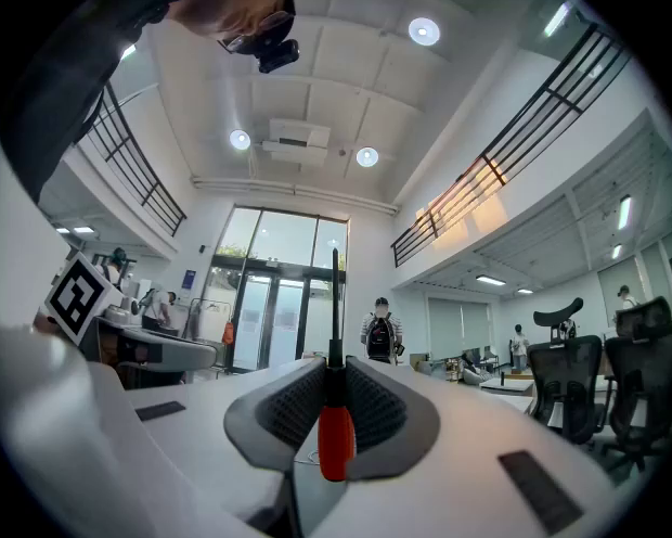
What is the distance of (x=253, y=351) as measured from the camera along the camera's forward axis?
3.155 m

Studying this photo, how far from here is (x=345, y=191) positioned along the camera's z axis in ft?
15.802

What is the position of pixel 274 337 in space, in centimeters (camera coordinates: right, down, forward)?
(-138.7, 155.2, 339.6)

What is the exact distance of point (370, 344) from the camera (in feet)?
6.085

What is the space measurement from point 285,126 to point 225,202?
264.1cm

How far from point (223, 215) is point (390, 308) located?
5.124 meters

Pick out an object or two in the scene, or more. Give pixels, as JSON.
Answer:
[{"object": "screwdriver", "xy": [337, 432]}]

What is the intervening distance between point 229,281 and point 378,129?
213.12 inches

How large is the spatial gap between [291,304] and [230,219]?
302.2cm

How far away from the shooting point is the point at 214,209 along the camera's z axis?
151.73 inches

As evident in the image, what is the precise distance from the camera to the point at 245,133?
2772mm

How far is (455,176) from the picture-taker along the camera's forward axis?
2.494 m

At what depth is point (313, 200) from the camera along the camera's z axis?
15.010 ft

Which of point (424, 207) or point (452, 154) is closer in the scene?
point (452, 154)

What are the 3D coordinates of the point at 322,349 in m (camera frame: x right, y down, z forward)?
(-0.314, 1.861, 3.516)

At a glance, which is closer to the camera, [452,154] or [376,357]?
[376,357]

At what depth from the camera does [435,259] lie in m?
2.673

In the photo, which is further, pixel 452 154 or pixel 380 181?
pixel 380 181
